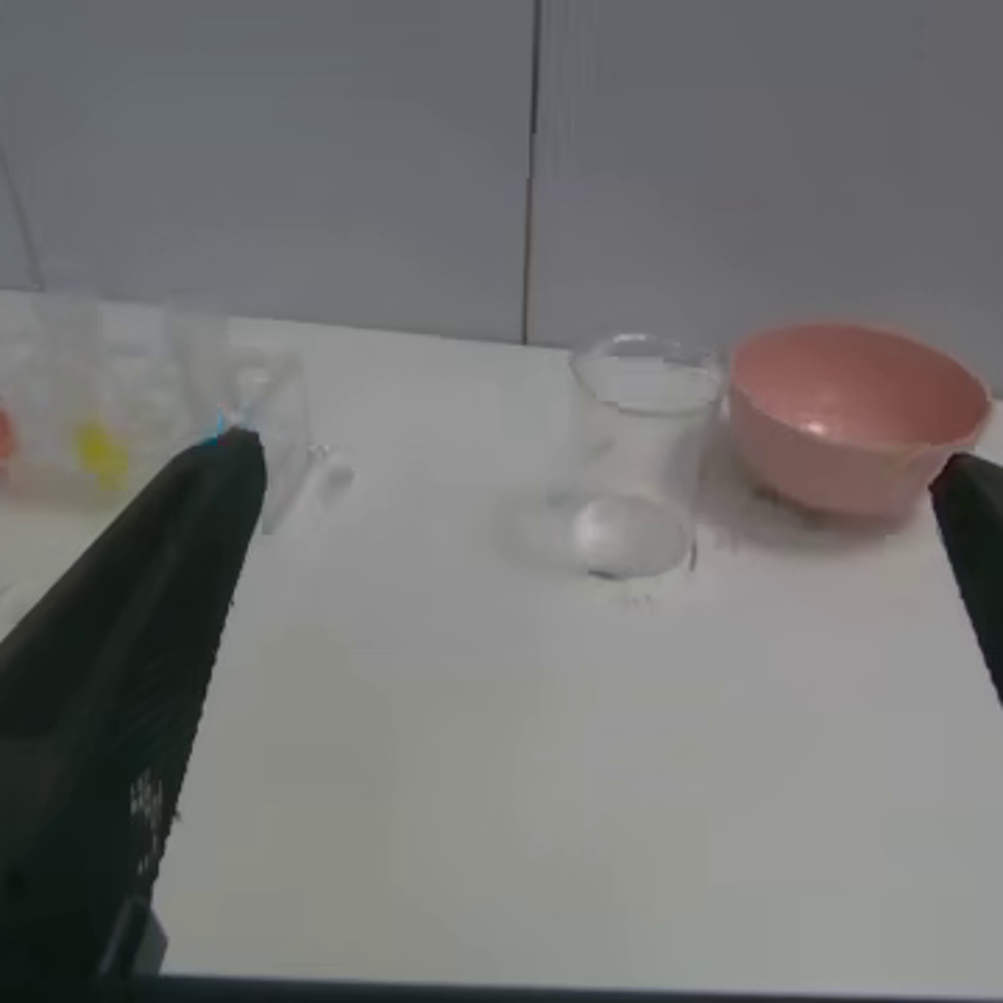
Q: Does the pink bowl stretch wider than 4 in?
A. No
B. Yes
A: B
